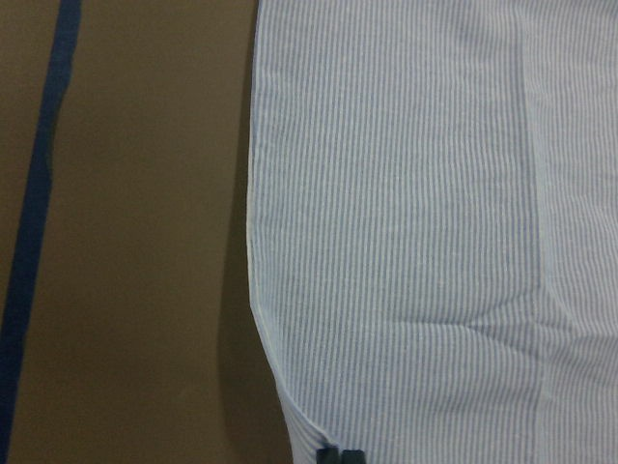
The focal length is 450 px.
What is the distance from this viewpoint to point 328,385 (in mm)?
186

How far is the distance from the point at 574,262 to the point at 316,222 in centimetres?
12.4

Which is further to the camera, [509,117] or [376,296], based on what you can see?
[509,117]

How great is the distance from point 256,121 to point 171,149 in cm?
4.0

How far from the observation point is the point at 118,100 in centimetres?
19.8

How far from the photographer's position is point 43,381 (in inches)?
6.87

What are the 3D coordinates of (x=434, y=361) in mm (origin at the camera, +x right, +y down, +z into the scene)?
(53, 54, 192)

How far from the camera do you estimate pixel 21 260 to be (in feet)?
0.595

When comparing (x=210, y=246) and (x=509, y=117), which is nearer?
(x=210, y=246)

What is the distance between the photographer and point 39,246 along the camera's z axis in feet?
0.601

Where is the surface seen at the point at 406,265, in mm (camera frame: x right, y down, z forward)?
(43, 14, 202)

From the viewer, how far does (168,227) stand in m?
0.191

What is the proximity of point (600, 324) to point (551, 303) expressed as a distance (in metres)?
0.025

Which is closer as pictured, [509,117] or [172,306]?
[172,306]

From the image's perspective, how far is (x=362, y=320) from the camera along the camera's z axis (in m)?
0.195

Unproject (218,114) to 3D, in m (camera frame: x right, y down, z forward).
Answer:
(-0.041, -0.054, 0.203)

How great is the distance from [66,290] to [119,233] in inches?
1.20

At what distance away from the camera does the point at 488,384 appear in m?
0.194

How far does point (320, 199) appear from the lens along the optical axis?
0.665 feet

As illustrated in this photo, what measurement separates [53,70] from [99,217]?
0.231 feet
